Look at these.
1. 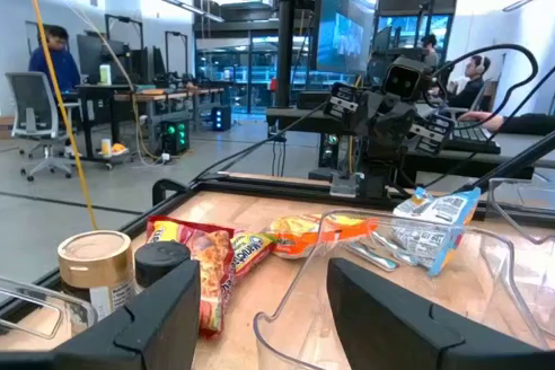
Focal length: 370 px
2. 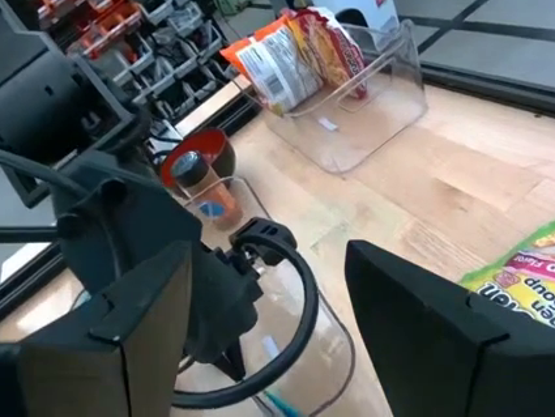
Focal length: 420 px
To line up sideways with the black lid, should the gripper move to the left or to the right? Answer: Left
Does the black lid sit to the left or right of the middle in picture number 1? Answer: Left
